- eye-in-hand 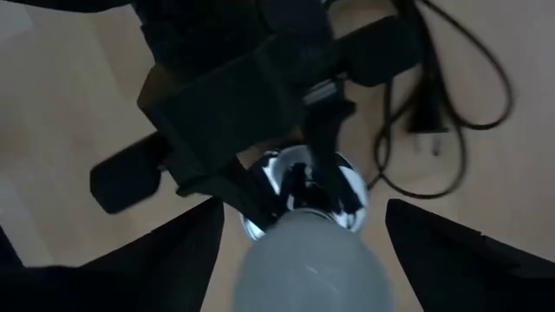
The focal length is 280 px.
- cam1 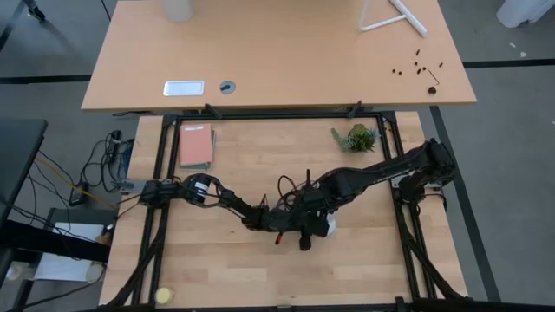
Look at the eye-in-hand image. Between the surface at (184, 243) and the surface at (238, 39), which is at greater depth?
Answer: The surface at (238, 39).
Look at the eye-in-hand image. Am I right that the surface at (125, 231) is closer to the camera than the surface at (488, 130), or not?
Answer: Nope.
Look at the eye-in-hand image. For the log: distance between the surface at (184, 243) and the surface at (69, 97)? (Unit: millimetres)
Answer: 261mm.
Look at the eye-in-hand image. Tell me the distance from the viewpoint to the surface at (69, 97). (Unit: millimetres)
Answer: 256mm.
